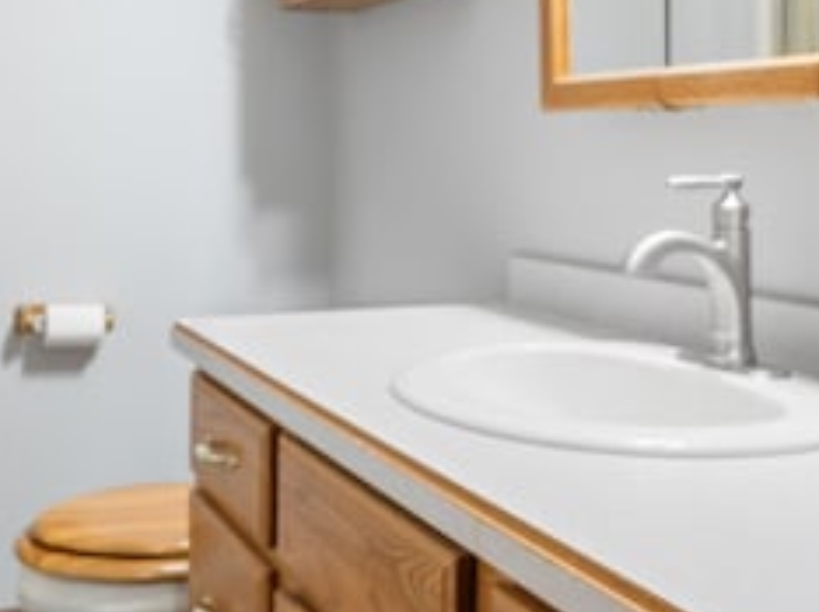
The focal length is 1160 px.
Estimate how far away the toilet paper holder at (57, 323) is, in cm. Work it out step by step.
Opposite edges: (11, 322), (114, 325)
Physical size ≈ 21.2 cm
Apparent size = √((114 - 11)² + (325 - 322)²) = 103 px
Distance = focal length · physical size / apparent size = 1160 · 21.2 / 103 = 238.8 cm
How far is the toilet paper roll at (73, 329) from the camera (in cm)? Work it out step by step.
Opposite edges: (41, 326), (114, 326)
Physical size ≈ 15.0 cm
Apparent size = 114 - 41 = 73 px
Distance = focal length · physical size / apparent size = 1160 · 15.0 / 73 = 238.4 cm
